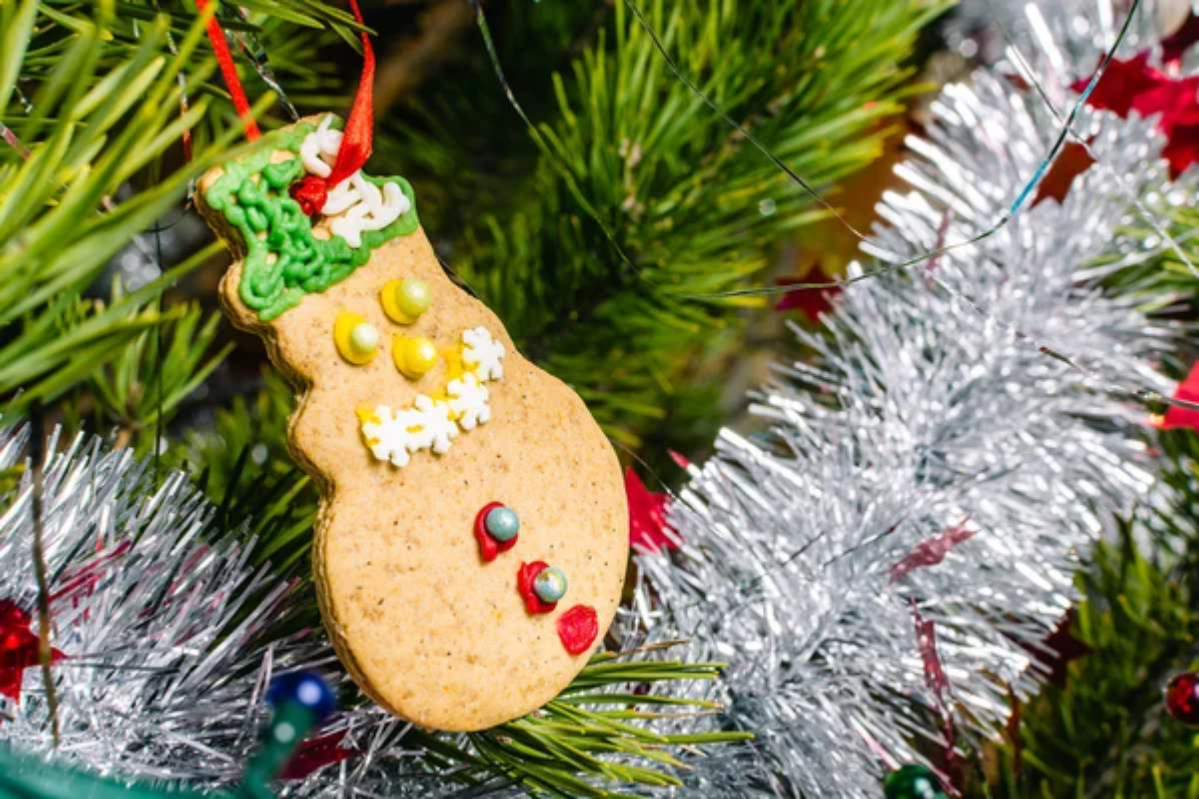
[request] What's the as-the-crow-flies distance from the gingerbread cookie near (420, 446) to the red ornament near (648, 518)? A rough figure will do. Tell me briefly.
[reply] About 4 inches apart.
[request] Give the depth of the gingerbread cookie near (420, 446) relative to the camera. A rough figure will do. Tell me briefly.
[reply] 10 inches or so.
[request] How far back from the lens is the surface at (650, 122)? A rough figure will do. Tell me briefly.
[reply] I'd estimate 13 inches.
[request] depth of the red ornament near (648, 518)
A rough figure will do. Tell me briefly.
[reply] Depth: 13 inches.
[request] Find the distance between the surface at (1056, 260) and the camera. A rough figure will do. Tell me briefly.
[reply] Depth: 13 inches.
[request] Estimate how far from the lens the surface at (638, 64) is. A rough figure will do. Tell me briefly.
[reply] The camera is 13 inches from the surface at (638, 64).
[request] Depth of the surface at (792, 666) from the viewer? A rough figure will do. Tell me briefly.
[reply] Looks like 12 inches.
